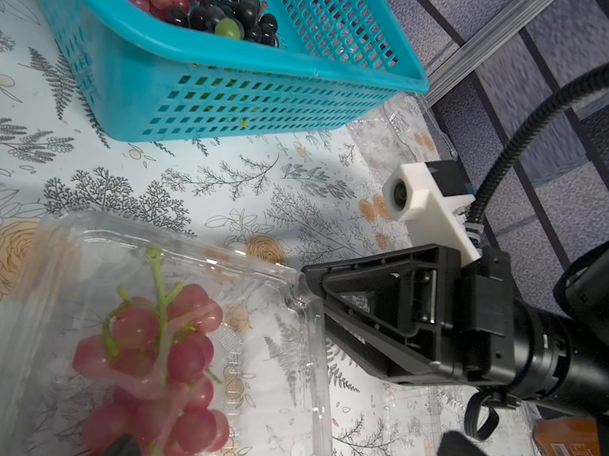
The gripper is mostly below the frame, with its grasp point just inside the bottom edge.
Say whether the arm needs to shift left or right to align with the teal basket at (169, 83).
Left.
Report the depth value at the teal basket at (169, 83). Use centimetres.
15.9 centimeters.
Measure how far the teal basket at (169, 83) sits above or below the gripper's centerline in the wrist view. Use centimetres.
Up: 9.7 centimeters.
